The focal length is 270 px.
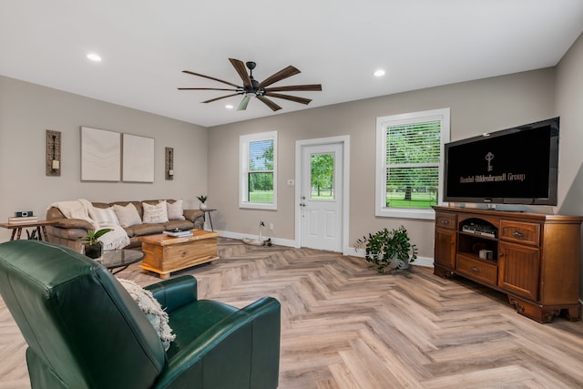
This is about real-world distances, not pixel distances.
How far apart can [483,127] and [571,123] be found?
915mm

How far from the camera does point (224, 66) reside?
10.8 ft

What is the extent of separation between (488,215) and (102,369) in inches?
133

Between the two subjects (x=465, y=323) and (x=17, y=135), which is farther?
(x=17, y=135)

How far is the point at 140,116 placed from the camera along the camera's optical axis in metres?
5.20

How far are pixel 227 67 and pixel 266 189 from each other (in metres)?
2.79

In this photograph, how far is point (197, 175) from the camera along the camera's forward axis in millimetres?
6324

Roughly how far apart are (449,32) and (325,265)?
315 centimetres

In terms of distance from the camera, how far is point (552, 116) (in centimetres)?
317

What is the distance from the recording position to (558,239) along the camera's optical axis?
92.6 inches

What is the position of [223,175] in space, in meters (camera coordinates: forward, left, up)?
(6.24, 1.58, 0.45)

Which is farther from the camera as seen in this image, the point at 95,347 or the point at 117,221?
the point at 117,221

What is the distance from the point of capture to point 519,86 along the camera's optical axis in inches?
132

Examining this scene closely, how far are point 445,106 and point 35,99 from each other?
5.92 meters

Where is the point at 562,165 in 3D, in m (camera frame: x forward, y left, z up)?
(2.88, -2.90, 0.31)

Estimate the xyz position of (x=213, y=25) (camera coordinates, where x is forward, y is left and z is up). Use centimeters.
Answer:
(249, 72, 157)

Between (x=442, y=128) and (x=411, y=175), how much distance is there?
77 cm

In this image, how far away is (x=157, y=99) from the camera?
14.9ft

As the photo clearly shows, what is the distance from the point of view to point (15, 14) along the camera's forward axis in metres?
2.35

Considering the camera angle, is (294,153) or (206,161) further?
(206,161)

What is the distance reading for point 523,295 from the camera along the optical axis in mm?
2488

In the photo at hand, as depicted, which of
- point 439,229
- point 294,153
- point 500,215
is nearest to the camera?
point 500,215

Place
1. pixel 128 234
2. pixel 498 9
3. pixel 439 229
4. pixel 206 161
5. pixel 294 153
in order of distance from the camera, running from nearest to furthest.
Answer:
pixel 498 9 < pixel 439 229 < pixel 128 234 < pixel 294 153 < pixel 206 161
